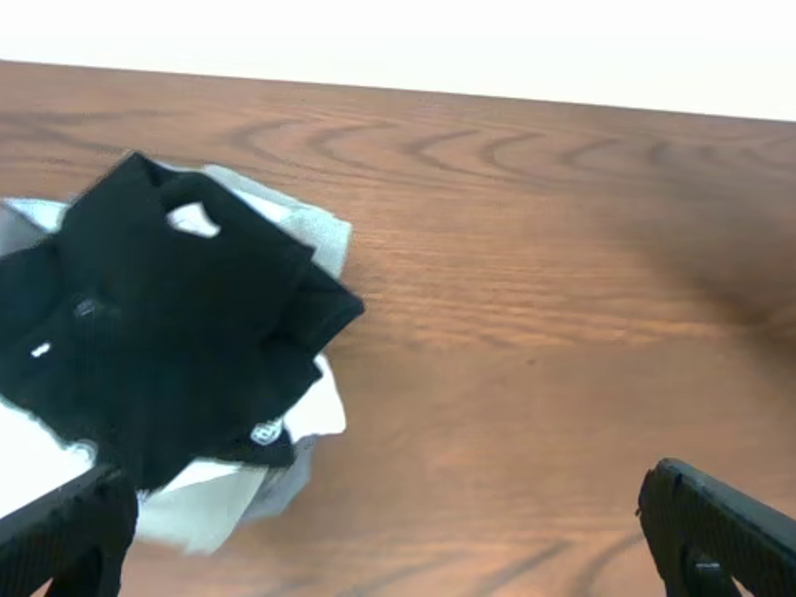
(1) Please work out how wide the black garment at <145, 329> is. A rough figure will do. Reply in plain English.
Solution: Edge to edge, the black garment at <145, 329> spans 7 inches.
